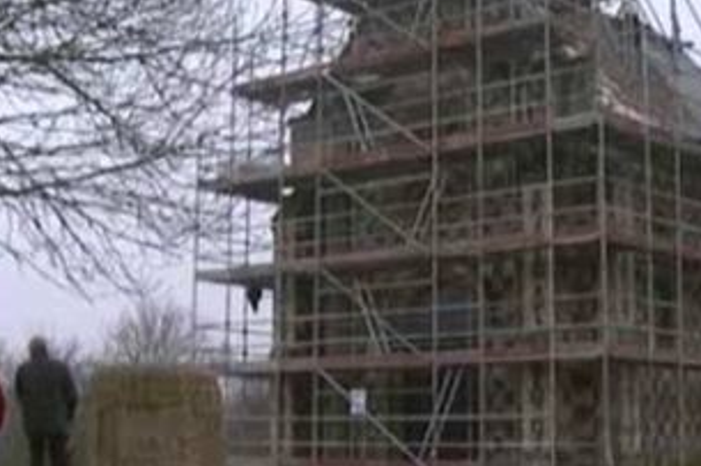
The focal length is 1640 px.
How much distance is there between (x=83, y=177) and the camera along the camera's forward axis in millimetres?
13030

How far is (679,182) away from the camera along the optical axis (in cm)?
3191

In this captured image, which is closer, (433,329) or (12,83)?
(12,83)

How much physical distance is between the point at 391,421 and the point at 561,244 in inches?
217

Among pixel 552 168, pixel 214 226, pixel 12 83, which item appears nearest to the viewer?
pixel 12 83

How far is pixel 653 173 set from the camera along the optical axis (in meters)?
31.5

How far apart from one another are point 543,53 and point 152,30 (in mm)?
19408

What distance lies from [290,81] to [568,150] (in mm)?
6372

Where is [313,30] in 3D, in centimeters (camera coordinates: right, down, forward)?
(-76, -420, 3394)

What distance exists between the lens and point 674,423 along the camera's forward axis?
31186 millimetres

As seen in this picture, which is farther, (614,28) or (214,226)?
(614,28)

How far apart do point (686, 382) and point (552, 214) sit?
490 cm

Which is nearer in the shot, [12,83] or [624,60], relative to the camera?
[12,83]

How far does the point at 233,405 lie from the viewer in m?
36.7

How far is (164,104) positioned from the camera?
42.6 ft

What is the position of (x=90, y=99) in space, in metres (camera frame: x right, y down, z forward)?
(-1.99, -1.02, 12.56)

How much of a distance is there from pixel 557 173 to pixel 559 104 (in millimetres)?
1290

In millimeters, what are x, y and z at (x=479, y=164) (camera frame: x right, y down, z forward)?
(2446, -1310, 31040)

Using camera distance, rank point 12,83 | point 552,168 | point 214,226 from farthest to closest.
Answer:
1. point 552,168
2. point 214,226
3. point 12,83

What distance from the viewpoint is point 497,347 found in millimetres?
29842

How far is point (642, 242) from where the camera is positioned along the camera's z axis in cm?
2940

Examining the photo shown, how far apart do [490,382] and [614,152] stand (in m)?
4.88

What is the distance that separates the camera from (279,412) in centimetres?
3347
